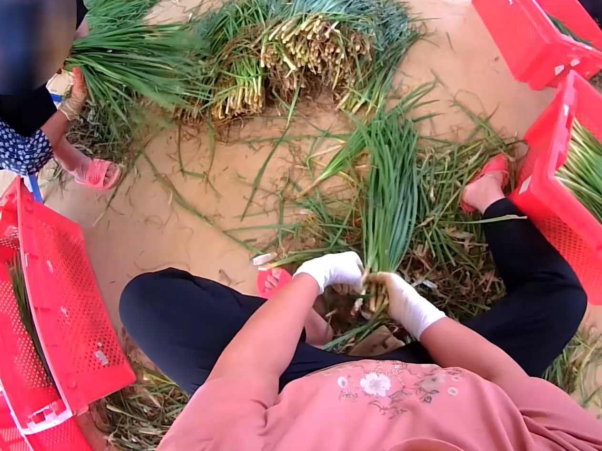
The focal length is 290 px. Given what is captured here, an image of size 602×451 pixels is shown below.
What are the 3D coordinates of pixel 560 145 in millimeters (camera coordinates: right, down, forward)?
(512, -156, 398)

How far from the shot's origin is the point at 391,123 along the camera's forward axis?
0.75 m

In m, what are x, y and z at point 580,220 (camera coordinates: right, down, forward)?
(0.546, 0.000, 0.381)

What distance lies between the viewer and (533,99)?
763 mm

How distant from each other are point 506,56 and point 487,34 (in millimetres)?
148

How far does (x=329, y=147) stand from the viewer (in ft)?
2.52

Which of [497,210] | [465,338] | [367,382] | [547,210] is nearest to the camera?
[367,382]

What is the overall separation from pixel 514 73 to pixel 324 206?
2.924ft

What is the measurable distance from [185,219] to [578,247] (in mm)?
1011

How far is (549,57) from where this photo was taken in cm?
58.4

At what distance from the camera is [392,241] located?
58.5cm

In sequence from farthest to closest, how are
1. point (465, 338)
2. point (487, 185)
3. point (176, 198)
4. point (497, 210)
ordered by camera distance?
point (176, 198)
point (487, 185)
point (497, 210)
point (465, 338)

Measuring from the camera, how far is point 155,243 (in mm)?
770

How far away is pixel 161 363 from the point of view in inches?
15.84

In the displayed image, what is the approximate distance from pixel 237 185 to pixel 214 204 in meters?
0.08

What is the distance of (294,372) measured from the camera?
0.39 meters

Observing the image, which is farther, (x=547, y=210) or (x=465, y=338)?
(x=547, y=210)

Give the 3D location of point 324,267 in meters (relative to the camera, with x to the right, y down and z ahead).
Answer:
(0.036, 0.067, 0.464)

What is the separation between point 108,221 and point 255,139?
542mm

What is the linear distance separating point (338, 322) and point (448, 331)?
1.027ft

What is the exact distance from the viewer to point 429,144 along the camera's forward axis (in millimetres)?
738

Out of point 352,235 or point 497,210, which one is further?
point 352,235

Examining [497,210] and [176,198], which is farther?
[176,198]
